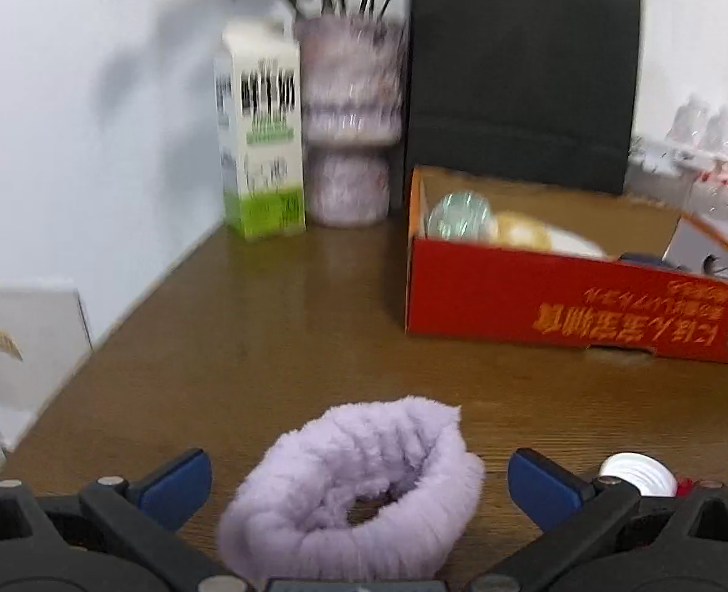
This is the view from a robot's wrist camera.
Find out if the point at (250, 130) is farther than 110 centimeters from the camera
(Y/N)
N
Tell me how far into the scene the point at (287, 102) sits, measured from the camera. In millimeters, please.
444 millimeters
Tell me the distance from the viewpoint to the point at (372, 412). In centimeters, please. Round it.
16 centimeters
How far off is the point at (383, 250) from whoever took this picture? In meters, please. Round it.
0.46 meters
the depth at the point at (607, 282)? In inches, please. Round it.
11 inches
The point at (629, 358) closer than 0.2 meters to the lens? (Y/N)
N
